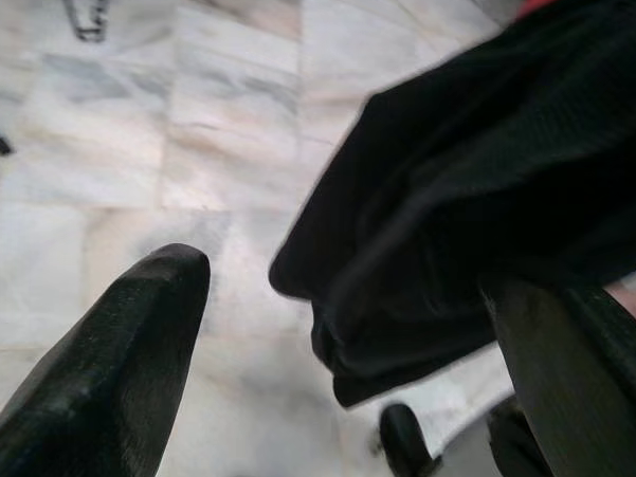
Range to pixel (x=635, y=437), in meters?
0.058 m.
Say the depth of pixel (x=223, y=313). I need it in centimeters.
74.8 cm.
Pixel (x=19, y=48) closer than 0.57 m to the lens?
No.
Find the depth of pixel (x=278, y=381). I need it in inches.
28.4 in.
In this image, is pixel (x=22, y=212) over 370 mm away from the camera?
Yes.
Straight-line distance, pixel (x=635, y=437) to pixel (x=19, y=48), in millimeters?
1144 mm.
